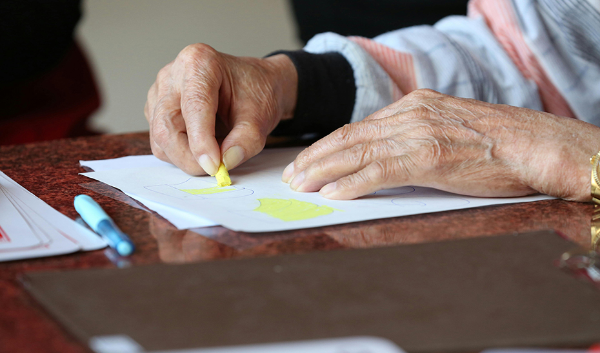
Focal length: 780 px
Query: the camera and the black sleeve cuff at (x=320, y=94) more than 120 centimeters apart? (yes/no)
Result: no
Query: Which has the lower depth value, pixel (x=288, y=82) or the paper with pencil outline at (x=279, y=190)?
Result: the paper with pencil outline at (x=279, y=190)
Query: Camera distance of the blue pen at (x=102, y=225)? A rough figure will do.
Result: roughly 45 centimeters
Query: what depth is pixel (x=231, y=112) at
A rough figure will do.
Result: roughly 63 centimeters
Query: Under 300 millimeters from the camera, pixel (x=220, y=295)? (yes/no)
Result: no
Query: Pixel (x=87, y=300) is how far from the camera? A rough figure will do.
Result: roughly 38 centimeters
